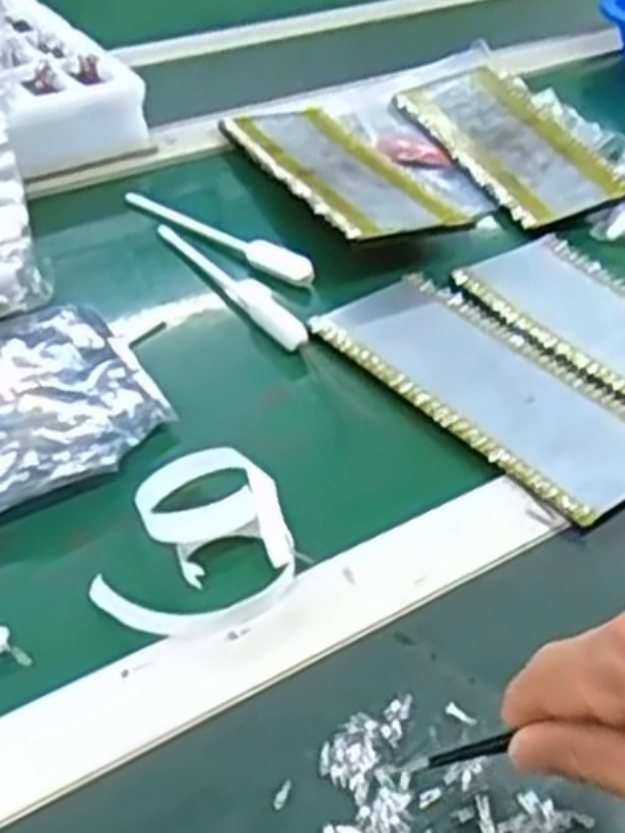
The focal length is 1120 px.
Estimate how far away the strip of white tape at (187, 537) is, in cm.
47.3
